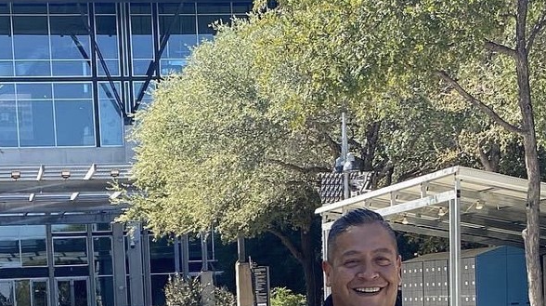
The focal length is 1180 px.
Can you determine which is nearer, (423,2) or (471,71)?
(423,2)

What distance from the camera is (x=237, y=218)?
29.5m

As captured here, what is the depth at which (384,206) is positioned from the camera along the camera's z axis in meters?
19.7

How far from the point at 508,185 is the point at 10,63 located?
43541 mm

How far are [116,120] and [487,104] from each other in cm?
3895

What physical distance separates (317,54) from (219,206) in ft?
46.8

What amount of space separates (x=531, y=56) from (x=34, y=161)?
3979 cm

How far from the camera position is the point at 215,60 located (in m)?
30.6

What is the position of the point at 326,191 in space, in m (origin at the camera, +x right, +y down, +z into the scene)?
(1.02, 0.73, 22.59)

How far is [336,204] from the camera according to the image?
1899 cm

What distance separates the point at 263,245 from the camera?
43.5 metres

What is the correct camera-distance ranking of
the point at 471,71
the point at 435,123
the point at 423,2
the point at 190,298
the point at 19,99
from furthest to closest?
the point at 19,99 → the point at 190,298 → the point at 435,123 → the point at 471,71 → the point at 423,2

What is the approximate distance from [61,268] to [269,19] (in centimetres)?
3911

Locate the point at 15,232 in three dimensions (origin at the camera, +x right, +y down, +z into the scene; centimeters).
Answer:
(-1134, 354, 5341)

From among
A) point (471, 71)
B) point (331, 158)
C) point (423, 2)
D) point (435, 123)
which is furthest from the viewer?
point (331, 158)

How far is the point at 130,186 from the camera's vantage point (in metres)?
43.4

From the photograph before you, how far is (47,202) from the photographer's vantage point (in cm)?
4657

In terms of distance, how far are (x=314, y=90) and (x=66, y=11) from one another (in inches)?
1711

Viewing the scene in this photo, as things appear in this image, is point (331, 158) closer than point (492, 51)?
No

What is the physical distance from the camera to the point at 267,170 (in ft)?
93.5

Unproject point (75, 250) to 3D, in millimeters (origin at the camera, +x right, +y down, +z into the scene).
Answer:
(-8834, 4391, 54098)

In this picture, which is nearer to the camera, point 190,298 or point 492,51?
point 492,51

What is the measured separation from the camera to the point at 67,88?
57.0 meters
